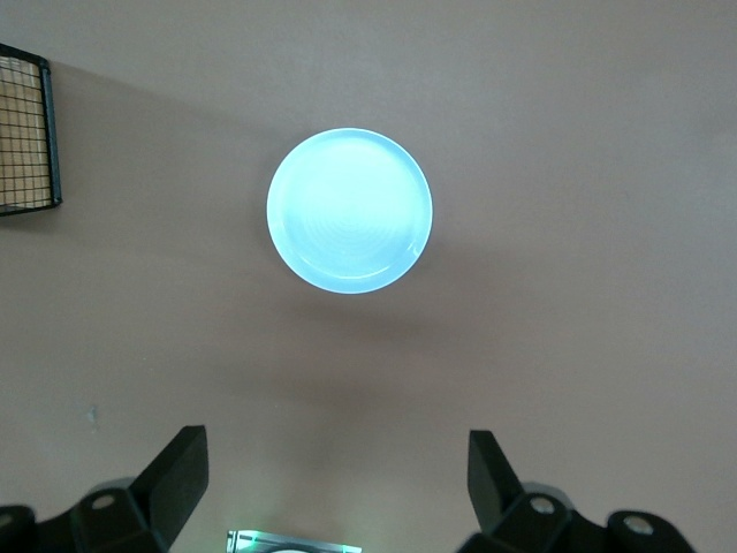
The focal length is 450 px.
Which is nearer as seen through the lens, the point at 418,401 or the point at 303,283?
the point at 303,283

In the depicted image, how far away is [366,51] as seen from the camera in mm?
469

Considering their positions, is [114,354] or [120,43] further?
[114,354]

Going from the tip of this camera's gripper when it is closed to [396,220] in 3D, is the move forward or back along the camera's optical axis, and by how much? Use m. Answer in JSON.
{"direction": "forward", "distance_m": 0.350}

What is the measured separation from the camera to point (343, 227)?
517mm

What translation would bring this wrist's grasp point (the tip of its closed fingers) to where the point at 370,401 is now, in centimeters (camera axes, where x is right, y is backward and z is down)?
(0.9, -41.8, 10.1)

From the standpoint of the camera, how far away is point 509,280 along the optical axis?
21.14 inches

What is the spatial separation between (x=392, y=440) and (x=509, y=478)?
20.03 inches

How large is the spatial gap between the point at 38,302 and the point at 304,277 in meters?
0.34

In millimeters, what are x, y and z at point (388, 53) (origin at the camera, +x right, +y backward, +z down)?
(18, -469, -238)

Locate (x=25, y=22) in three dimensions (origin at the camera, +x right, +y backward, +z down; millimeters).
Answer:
(-359, -460, -266)

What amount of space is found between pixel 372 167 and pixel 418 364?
25.0cm

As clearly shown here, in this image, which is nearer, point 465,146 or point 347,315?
point 465,146

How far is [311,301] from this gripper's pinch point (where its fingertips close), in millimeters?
387

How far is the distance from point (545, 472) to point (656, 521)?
0.59 metres

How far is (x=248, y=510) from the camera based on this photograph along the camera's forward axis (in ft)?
2.07

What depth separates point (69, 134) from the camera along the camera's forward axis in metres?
0.49

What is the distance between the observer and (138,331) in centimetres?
55.5

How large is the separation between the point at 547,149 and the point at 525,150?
24 mm

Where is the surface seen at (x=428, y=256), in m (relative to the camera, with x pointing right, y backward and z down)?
(0.068, -0.529, -0.026)

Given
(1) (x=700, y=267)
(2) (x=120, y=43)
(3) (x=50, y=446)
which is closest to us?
(2) (x=120, y=43)

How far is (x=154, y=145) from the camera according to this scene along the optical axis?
0.49 metres

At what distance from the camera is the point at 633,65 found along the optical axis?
471 millimetres

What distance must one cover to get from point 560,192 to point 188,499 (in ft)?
1.61

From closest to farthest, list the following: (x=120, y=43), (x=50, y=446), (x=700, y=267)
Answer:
(x=120, y=43) → (x=700, y=267) → (x=50, y=446)

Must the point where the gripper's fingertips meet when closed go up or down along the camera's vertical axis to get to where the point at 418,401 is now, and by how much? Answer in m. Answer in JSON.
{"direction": "down", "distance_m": 0.101}

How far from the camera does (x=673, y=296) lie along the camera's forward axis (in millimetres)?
543
